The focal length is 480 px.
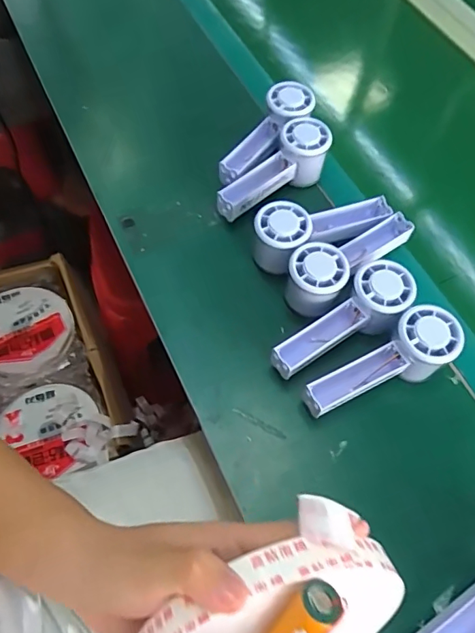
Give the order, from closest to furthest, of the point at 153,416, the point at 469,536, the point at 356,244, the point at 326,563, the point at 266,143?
1. the point at 326,563
2. the point at 469,536
3. the point at 356,244
4. the point at 266,143
5. the point at 153,416

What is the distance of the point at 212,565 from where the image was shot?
218 mm

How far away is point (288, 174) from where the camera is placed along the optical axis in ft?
1.837

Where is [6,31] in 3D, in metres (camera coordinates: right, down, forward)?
(-0.441, -0.544, 0.920)

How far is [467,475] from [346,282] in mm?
209

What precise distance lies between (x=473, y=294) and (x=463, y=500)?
0.723ft

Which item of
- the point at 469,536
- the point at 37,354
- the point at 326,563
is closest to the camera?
the point at 326,563

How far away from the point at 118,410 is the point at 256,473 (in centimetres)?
76.2

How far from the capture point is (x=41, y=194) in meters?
1.188

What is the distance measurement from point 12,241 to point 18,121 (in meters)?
0.402

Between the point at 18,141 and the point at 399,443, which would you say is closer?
the point at 399,443

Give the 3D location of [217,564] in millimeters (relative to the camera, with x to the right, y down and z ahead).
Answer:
(-9, 113, 220)

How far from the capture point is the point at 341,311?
1.548 ft

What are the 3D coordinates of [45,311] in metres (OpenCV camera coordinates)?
(-0.382, -0.010, 0.960)

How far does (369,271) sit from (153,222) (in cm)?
25.1

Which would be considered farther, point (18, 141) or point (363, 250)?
point (18, 141)

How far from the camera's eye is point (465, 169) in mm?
1976

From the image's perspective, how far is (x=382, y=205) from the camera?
0.535m

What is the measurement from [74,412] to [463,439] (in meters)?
0.681

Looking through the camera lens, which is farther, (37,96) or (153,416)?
(153,416)

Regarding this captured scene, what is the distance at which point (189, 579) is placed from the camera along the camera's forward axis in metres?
0.217

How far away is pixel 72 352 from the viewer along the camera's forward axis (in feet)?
3.103

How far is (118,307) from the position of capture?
2.873ft
